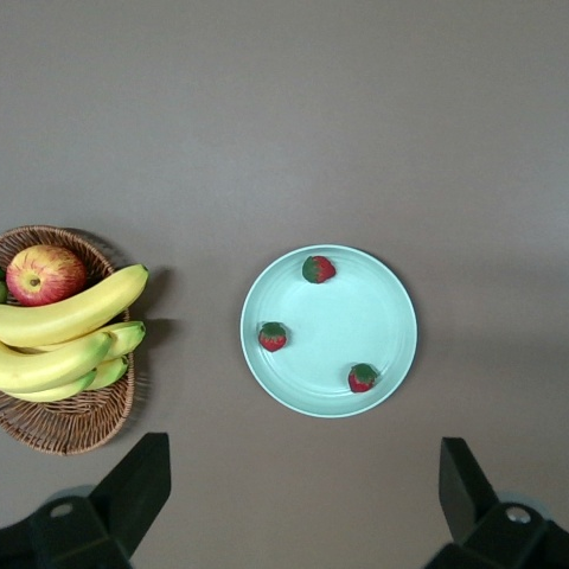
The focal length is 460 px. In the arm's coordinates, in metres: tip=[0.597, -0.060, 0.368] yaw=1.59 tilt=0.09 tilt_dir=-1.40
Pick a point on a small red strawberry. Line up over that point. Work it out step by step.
Small red strawberry: at (319, 269)
Spot straight below the gripper: (355, 310)
Offset right in the image: about -0.037 m
Offset up in the image: about 0.050 m
Image right, in the arm's axes = (cos(yaw), sin(yaw)) = (cos(1.59), sin(1.59)) = (-0.019, 1.000)
Image up, in the arm's axes = (-sin(yaw), cos(yaw)) = (-1.000, -0.019)
Move = offset right * image right + offset up * image up = -0.037 * (-0.019, 1.000) + 0.050 * (-1.000, -0.019) = (-0.049, -0.038) m
Target = tip + move = (0.597, -0.060) + (-0.049, -0.038) = (0.548, -0.098) m
Distance to move = sqrt((-0.049)^2 + (-0.038)^2) = 0.062 m
Already lined up (within 0.02 m)? 0.062 >= 0.02, so no
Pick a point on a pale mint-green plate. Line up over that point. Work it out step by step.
Pale mint-green plate: at (352, 319)
Spot straight below the gripper: (355, 310)
Offset right in the image: about -0.004 m
Offset up in the image: about -0.010 m
Image right, in the arm's axes = (cos(yaw), sin(yaw)) = (cos(1.59), sin(1.59)) = (-0.019, 1.000)
Image up, in the arm's axes = (-sin(yaw), cos(yaw)) = (-1.000, -0.019)
Move = offset right * image right + offset up * image up = -0.004 * (-0.019, 1.000) + (-0.010) * (-1.000, -0.019) = (0.010, -0.004) m
Target = tip + move = (0.597, -0.060) + (0.010, -0.004) = (0.607, -0.064) m
Distance to move = sqrt(0.010^2 + (-0.004)^2) = 0.011 m
Already lined up (within 0.02 m)? 0.011 < 0.02, so yes
